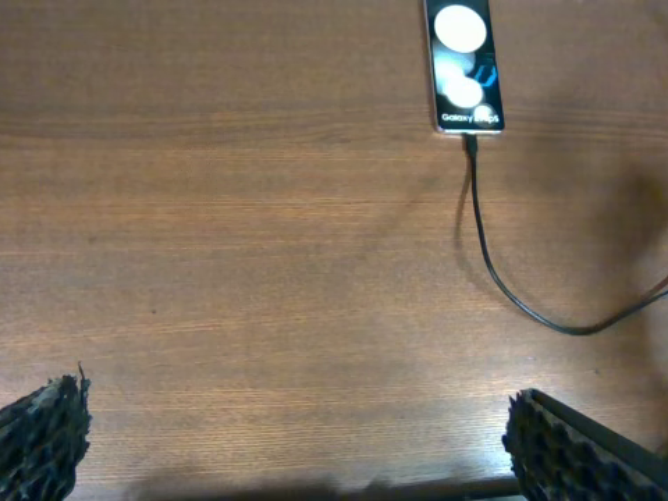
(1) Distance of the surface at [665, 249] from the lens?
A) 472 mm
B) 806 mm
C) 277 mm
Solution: A
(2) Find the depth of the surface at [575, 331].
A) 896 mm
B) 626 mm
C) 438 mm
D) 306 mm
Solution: C
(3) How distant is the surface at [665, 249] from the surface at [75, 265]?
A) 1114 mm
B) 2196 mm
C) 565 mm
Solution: C
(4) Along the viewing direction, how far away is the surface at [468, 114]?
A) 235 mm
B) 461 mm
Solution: B
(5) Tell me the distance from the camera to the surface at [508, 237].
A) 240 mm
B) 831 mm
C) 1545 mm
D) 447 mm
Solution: D
